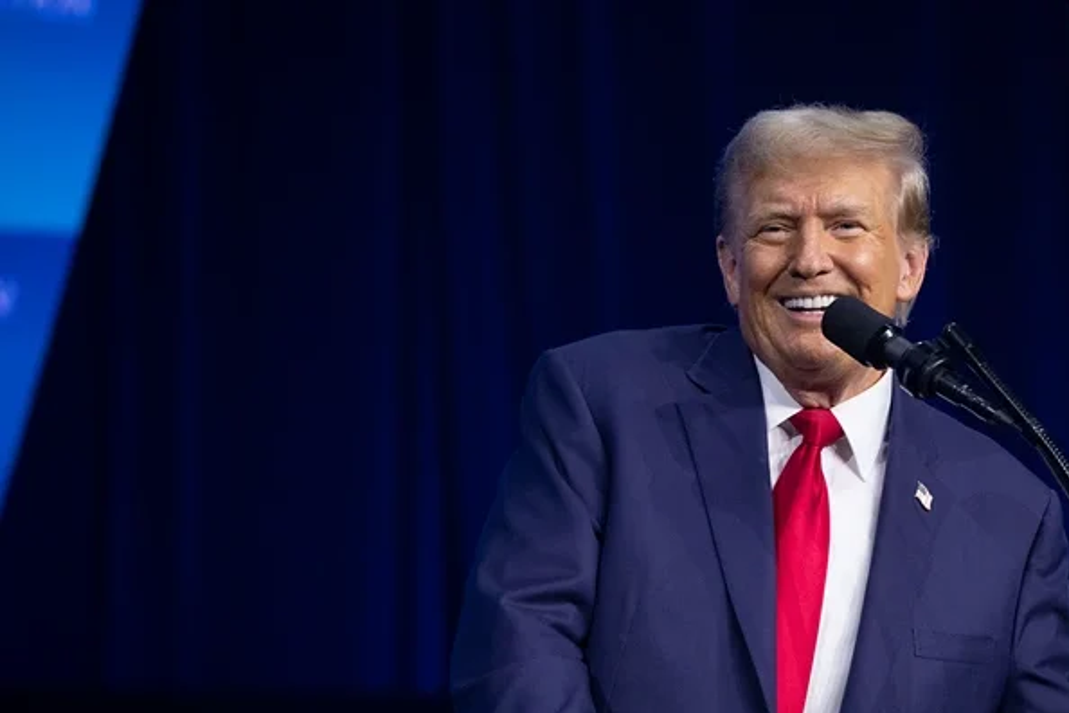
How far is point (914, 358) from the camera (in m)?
10.22
